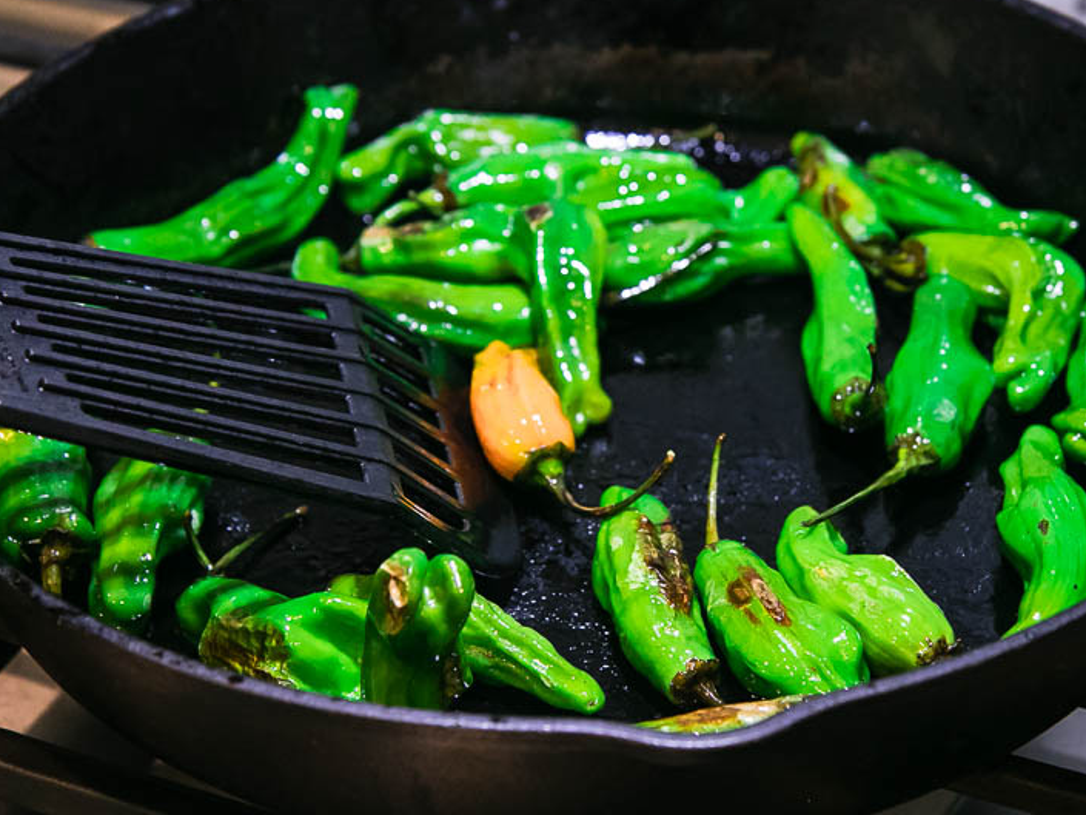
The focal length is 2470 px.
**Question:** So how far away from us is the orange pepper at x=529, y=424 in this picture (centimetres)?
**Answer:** approx. 53.5 cm

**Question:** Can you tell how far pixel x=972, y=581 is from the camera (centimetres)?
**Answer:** approx. 51.9 cm

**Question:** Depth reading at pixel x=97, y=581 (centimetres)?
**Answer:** approx. 50.7 cm

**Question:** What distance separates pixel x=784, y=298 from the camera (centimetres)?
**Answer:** approx. 59.5 cm

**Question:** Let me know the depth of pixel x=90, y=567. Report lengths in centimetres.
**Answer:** approx. 51.7 cm

